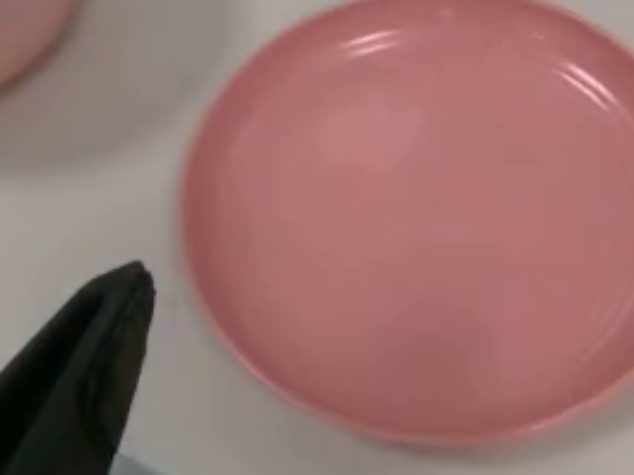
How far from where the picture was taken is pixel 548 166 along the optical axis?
0.262m

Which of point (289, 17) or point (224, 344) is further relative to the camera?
point (289, 17)

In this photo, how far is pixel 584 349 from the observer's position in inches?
9.10

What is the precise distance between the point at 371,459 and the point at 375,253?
69 mm

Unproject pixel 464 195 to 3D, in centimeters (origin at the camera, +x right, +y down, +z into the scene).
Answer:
(5.0, -1.4, 26.6)

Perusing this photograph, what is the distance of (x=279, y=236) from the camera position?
26.8 centimetres

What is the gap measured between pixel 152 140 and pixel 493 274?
0.133 m

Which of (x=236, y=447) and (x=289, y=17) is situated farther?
(x=289, y=17)

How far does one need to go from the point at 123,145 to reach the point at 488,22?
0.139 meters

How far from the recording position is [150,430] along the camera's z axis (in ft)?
0.799

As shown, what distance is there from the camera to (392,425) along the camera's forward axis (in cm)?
23.0

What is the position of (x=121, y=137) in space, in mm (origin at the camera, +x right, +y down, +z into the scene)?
(-71, -35, 298)

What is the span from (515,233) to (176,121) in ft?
0.426

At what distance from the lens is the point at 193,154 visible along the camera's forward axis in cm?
27.4

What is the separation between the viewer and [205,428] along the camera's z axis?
0.789 ft

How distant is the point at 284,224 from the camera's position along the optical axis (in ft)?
0.886

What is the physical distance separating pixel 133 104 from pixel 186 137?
0.089ft

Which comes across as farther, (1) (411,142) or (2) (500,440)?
(1) (411,142)

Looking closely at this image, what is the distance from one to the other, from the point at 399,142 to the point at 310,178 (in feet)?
0.111

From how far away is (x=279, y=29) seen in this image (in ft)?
1.019

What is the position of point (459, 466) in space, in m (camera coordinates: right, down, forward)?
(0.042, 0.067, 0.223)
